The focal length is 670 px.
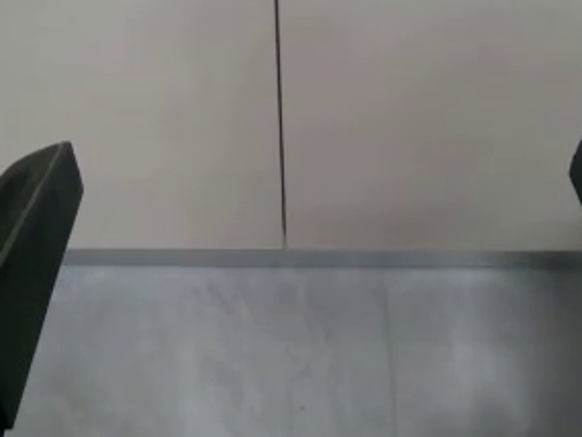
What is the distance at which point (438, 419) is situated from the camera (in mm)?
727

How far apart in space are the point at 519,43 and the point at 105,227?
44.8cm

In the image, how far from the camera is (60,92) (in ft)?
1.84

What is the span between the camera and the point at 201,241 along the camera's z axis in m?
0.73

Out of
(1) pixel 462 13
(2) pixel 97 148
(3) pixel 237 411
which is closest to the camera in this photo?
(1) pixel 462 13

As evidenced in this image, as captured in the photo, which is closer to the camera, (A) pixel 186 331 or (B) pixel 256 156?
(B) pixel 256 156

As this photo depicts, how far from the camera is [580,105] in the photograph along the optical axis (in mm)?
571

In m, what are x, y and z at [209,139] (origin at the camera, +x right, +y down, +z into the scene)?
(-0.077, -0.072, 0.608)

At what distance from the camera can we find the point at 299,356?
0.78 metres

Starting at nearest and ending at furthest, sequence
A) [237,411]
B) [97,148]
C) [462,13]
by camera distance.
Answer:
1. [462,13]
2. [97,148]
3. [237,411]

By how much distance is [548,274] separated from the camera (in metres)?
0.84

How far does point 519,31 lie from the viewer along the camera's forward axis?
0.51m

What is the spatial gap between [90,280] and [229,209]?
25.4 centimetres

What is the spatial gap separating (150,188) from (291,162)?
14.5cm

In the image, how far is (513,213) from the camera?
69.2 centimetres

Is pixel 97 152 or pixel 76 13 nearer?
pixel 76 13

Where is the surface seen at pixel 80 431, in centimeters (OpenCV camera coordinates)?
(-22.7, 22.8, 71.7)

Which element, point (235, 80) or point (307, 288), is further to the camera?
point (307, 288)

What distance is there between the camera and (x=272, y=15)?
0.50 m

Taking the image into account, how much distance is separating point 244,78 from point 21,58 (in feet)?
0.60

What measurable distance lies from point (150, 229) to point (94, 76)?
0.21 meters

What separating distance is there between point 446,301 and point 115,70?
0.49 m

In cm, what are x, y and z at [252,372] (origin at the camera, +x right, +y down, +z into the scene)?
(-4.7, 17.4, 76.3)
